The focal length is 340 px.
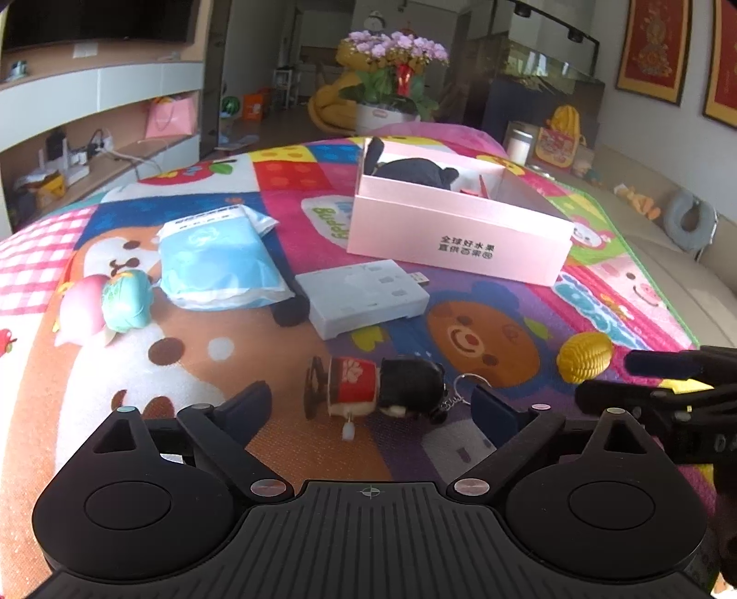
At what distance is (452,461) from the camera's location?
0.143 metres

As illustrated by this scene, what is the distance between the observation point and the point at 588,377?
0.608 feet

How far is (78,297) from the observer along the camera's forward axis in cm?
13.9

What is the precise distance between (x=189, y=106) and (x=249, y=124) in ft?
5.648

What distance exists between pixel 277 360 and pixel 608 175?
233.6 cm

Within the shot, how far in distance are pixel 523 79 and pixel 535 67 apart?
280 mm

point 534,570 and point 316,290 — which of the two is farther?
point 316,290

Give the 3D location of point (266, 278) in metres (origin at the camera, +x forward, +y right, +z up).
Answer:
(0.175, -0.054, 0.014)

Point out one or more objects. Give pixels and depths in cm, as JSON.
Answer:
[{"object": "pink open box", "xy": [455, 230], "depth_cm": 26.2}, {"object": "small doll keychain", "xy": [382, 387], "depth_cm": 14.4}, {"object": "white charger block", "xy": [363, 295], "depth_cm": 20.8}, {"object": "blue tissue pack", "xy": [216, 257], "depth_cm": 17.1}, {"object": "play mat", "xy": [193, 368], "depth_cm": 16.1}]

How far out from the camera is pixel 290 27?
4136 mm

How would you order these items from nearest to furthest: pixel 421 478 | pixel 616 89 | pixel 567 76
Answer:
pixel 421 478 < pixel 616 89 < pixel 567 76

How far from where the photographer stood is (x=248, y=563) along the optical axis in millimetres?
39

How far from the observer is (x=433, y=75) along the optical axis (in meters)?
4.221

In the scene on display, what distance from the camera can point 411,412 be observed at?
0.147m

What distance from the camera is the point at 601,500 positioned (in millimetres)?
48

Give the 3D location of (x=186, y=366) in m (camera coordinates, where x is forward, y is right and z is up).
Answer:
(0.161, -0.096, -0.032)

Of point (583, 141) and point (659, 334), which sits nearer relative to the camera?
point (659, 334)

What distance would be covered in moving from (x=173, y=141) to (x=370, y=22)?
14.143 ft
